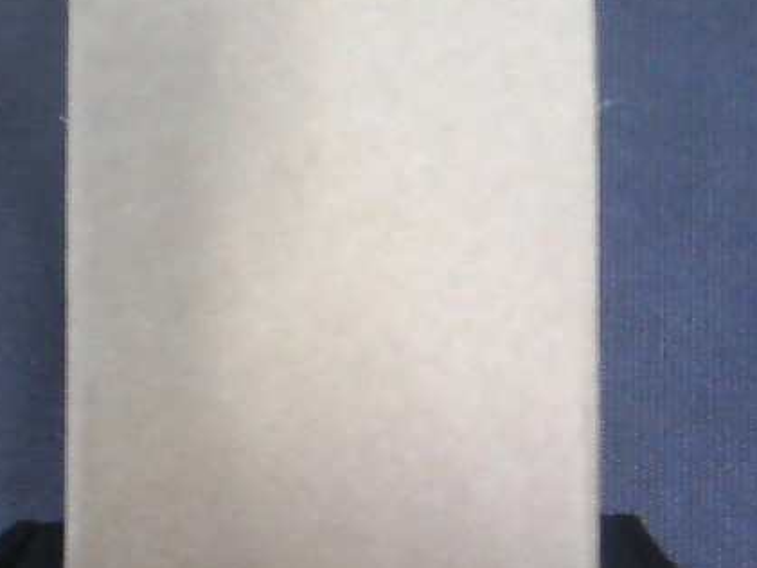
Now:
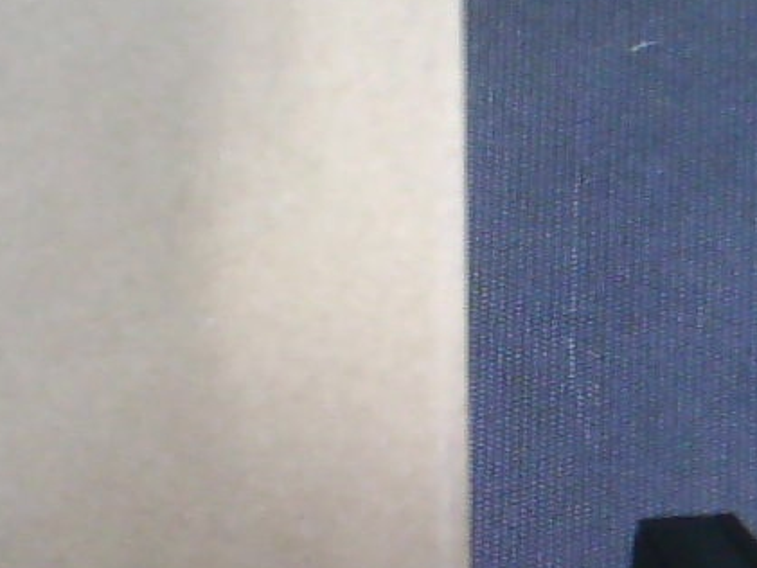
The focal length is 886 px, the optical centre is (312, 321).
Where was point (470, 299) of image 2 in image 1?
hidden
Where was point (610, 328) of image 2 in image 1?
hidden
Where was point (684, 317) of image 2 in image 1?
[647, 342]
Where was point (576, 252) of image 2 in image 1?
hidden
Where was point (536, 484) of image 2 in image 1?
hidden
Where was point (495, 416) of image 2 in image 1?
hidden
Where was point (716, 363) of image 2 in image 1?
[677, 385]
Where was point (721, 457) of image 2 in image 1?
[684, 470]
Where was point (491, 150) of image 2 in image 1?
hidden
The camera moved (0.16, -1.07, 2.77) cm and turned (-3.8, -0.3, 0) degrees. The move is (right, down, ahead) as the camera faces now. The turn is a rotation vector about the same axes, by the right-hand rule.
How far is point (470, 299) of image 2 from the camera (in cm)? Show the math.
Same point in image 1: hidden, so can't triangulate
Estimated depth: about 23.9 cm
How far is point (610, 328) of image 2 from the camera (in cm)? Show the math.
Same point in image 1: hidden, so can't triangulate
Estimated depth: about 25.6 cm
